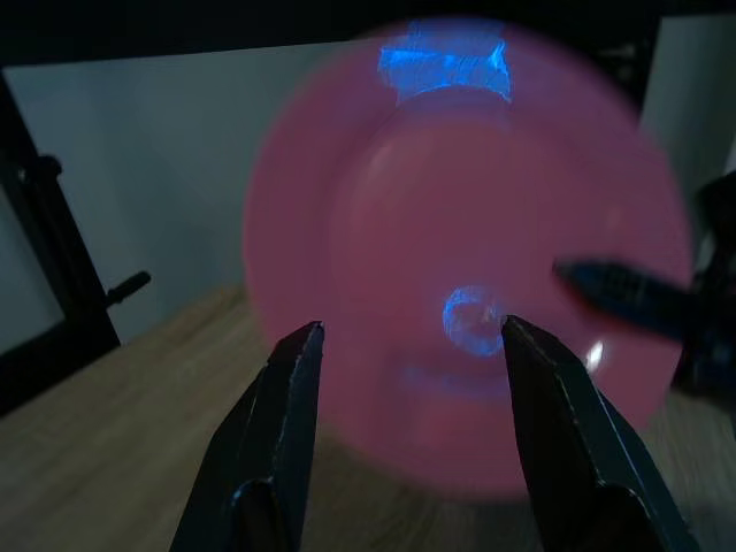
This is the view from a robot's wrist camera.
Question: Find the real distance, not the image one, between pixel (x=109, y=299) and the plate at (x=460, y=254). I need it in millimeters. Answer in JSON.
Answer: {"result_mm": 853}

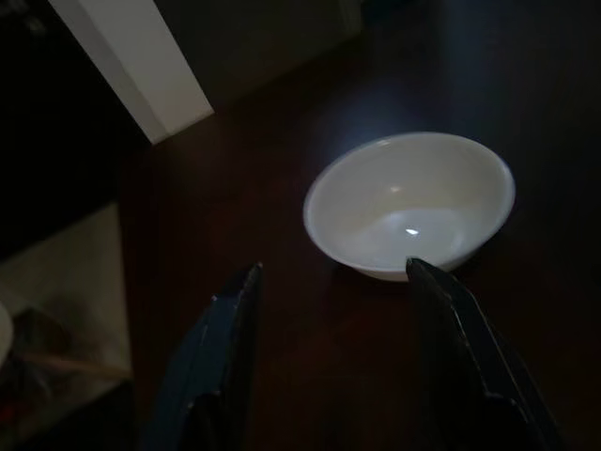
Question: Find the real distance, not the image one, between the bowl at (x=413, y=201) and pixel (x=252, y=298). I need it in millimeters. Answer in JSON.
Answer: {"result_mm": 245}

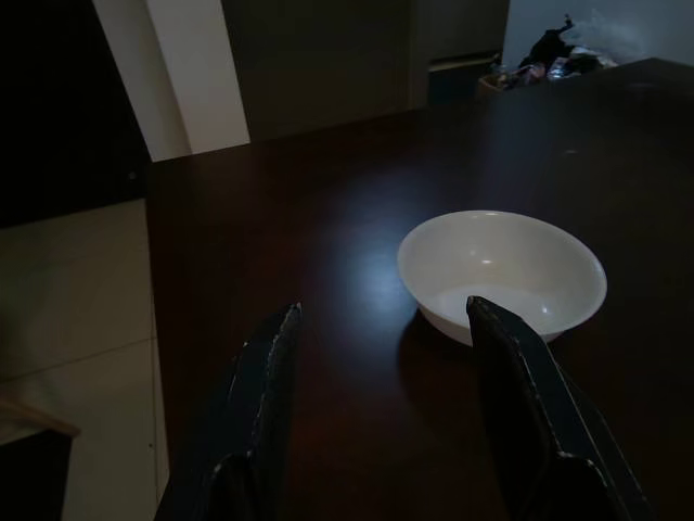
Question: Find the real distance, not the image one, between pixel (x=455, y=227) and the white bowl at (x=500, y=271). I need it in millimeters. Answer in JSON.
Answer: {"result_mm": 51}

